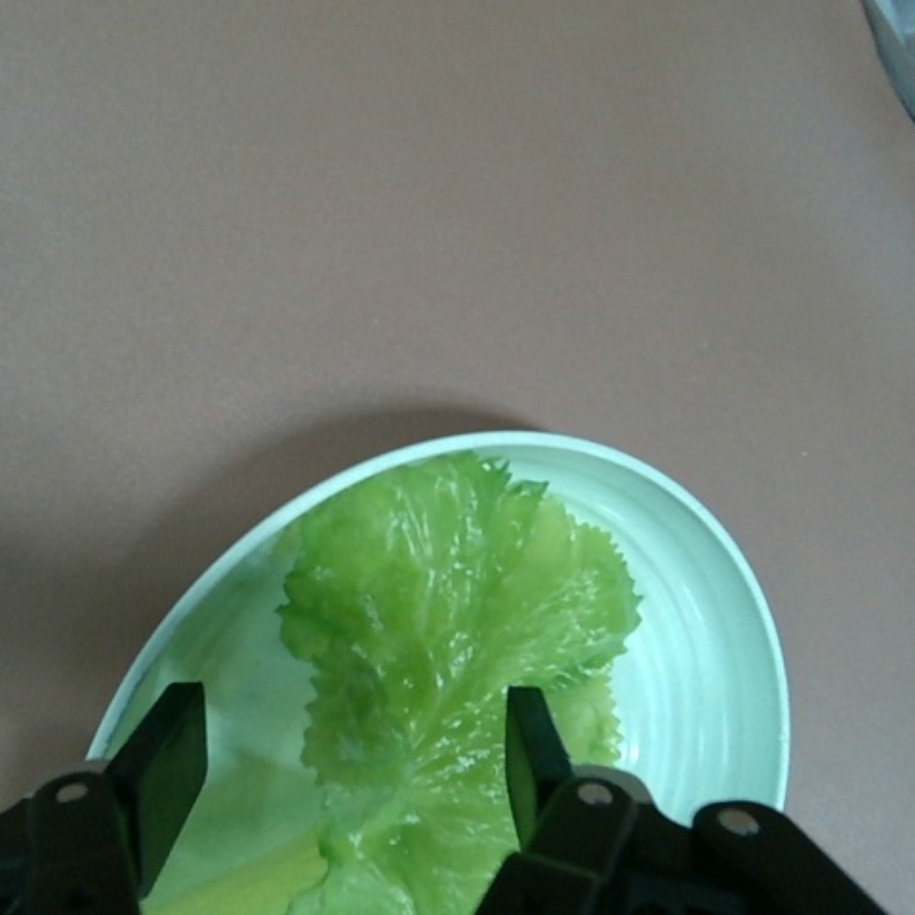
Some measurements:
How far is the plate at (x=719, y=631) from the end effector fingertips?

116 millimetres

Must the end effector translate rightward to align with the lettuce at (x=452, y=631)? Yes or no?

yes

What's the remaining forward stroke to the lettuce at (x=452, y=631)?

18 millimetres

